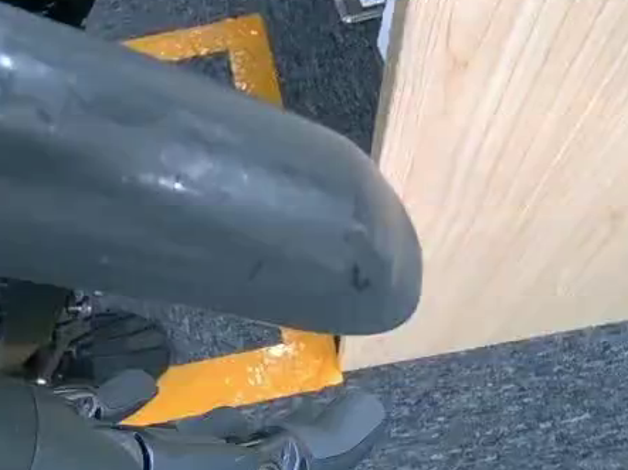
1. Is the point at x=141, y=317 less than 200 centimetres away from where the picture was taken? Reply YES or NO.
YES
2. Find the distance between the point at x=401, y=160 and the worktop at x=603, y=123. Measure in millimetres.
Approximately 109 millimetres
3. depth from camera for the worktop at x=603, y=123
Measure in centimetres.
Approximately 35.3 centimetres
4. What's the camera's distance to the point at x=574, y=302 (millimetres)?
Approximately 634 millimetres
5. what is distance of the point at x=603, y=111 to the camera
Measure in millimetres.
Approximately 342 millimetres
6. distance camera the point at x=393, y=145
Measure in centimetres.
Approximately 32.6 centimetres
